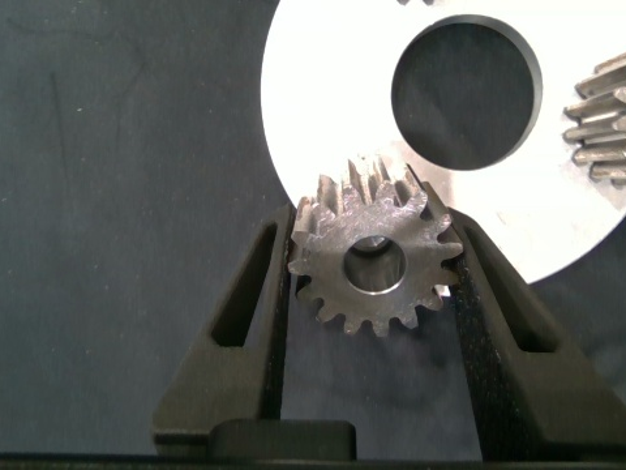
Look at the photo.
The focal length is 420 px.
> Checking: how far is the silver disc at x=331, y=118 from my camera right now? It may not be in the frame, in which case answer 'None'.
About 14.1 centimetres.
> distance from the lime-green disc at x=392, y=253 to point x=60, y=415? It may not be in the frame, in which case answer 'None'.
None
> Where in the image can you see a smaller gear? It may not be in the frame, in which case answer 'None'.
x=373, y=251
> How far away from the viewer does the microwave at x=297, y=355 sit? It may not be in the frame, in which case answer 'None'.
None
